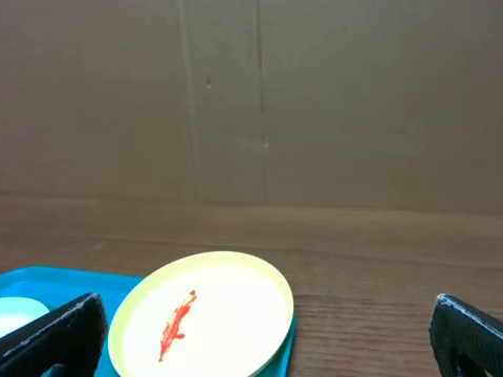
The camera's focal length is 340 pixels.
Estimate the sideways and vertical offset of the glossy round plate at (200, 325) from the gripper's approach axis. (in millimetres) left by 72 mm, down by 217 mm
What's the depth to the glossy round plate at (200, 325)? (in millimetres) around 367 mm
